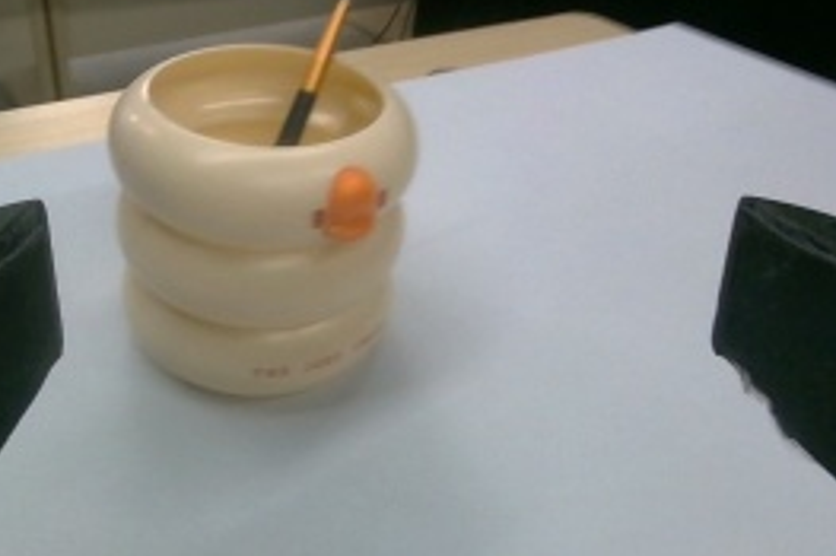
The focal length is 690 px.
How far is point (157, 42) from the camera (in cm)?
160.0
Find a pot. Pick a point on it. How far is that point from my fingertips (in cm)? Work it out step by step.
Where the fingertips would meet: pixel (376, 223), depth ~ 11.4 cm
Pot: pixel (262, 220), depth ~ 19.6 cm
Ahead = object depth - fingertip depth = 19.6 - 11.4 = 8.2 cm
Right of the fingertips ~ -2.5 cm
Down from the fingertips ~ 0.5 cm
Total distance = sqrt(ahead**2 + right**2 + down**2) = sqrt(8.2**2 + (-2.5)**2 + 0.5**2) = 8.6 cm
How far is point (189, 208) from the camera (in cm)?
19.9
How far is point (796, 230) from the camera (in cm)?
7.2
